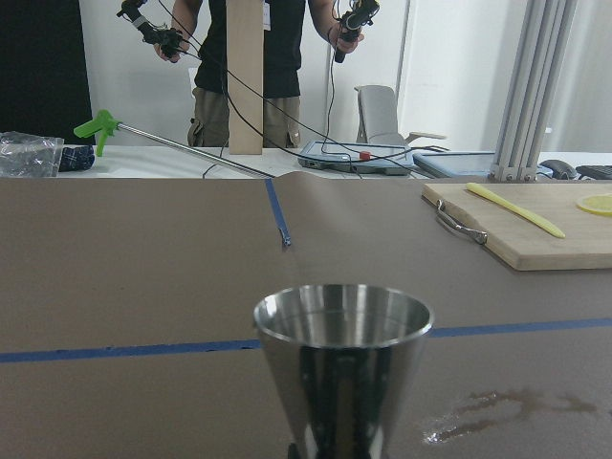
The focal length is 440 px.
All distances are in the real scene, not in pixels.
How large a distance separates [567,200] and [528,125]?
0.476ft

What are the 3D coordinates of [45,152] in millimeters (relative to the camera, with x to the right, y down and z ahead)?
(-516, -157, 876)

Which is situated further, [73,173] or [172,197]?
[73,173]

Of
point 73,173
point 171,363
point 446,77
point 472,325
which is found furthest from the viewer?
point 446,77

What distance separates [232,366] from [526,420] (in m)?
0.18

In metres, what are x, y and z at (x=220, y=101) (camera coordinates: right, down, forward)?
(-0.300, -0.454, 1.551)

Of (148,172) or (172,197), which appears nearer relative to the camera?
(172,197)

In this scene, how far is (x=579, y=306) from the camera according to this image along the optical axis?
0.37m

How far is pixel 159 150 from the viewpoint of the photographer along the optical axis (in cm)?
124.8

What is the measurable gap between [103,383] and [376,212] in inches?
14.89

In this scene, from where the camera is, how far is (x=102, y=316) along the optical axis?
32.8cm

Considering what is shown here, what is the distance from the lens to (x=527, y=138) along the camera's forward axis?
67.8cm

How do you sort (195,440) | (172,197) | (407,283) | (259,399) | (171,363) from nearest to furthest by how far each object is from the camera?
(195,440) < (259,399) < (171,363) < (407,283) < (172,197)

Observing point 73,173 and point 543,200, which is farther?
point 73,173

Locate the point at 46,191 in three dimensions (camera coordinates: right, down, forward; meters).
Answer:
(-0.335, -0.052, 0.571)

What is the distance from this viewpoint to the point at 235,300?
356mm

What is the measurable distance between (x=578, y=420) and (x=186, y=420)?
222 mm

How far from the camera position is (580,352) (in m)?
0.31

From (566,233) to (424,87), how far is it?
7.650ft

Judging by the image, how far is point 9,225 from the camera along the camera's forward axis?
18.50 inches

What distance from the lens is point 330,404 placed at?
16.3 cm

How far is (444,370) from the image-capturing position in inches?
11.39

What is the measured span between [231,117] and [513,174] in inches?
29.98
